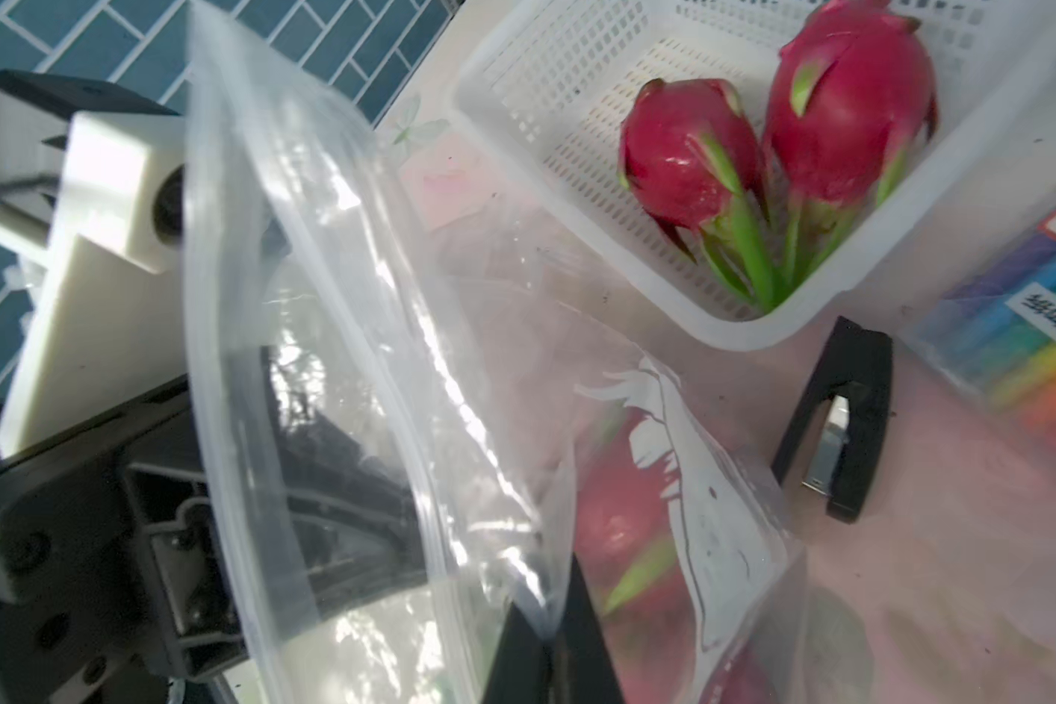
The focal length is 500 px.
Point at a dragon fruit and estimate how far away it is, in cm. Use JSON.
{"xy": [692, 163], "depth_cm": 32.2}
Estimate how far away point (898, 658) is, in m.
0.251
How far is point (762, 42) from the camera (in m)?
0.441
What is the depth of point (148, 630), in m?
0.128
